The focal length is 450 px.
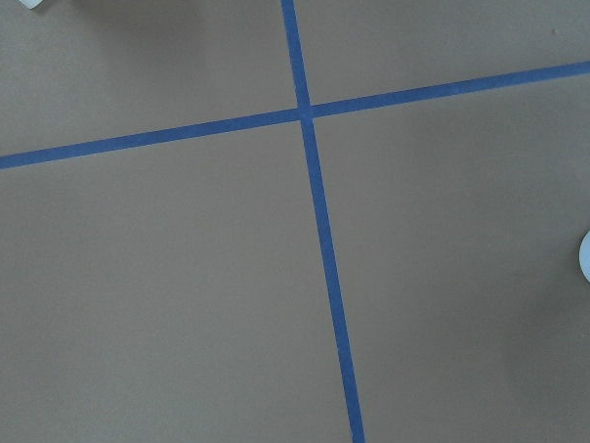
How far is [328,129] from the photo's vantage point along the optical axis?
1.178 ft

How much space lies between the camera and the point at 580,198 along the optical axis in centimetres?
35.7

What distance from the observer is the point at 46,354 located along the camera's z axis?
358mm

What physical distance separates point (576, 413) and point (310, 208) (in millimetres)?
264

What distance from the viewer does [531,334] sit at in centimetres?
35.6

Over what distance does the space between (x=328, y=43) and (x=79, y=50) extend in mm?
198

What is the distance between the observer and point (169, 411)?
0.357m

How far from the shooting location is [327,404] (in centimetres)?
35.6

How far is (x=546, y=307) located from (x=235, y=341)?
0.245 metres

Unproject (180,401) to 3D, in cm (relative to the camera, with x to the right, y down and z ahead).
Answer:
(-9.0, 14.2, 35.7)

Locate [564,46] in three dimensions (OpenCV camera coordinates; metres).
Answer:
(0.213, -0.138, 0.358)

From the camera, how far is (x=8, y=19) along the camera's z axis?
0.362 m

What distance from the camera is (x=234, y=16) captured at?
1.183 ft

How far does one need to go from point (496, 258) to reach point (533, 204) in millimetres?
51

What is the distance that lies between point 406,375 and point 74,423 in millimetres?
265

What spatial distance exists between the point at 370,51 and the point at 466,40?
76 millimetres

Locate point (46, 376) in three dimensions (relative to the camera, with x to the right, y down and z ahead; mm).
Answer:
(-197, 123, 358)

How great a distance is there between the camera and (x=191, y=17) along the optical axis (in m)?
0.361
